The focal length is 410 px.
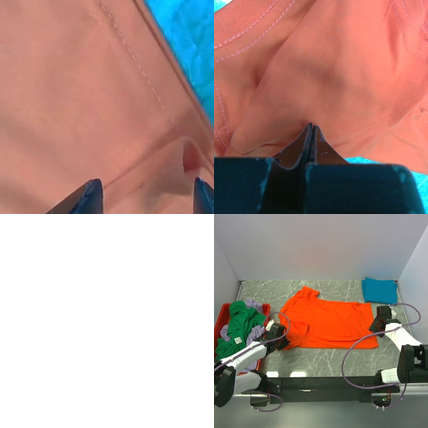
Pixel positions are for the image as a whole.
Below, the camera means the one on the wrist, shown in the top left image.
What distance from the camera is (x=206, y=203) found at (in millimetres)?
115

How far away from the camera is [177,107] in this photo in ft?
0.58

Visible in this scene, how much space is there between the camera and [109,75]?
7.11 inches

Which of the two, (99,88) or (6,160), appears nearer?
(99,88)

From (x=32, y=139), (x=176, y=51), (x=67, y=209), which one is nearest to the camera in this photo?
(x=67, y=209)

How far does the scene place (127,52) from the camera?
176 mm

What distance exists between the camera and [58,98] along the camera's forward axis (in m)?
0.19

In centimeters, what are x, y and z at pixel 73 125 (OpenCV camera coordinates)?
(-1.5, 0.9, 19.1)

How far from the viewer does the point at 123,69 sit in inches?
7.02

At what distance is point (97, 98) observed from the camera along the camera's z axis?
0.18 metres

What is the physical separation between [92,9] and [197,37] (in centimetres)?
4.5

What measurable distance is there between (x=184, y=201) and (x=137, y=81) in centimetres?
6.0

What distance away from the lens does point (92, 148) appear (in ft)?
0.63

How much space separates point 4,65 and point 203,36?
0.290ft

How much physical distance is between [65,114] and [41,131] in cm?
1.5

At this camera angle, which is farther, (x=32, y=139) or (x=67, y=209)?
(x=32, y=139)

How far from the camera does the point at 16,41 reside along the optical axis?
187 mm

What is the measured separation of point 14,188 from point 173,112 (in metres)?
0.09

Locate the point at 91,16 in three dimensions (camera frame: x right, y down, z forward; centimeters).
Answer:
(-0.6, -3.7, 17.6)

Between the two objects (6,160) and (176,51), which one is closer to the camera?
(176,51)

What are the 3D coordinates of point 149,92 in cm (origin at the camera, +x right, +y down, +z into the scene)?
(1.9, -0.6, 17.8)

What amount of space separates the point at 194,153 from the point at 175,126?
1.5 cm

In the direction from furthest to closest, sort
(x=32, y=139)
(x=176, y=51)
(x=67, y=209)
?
1. (x=32, y=139)
2. (x=176, y=51)
3. (x=67, y=209)
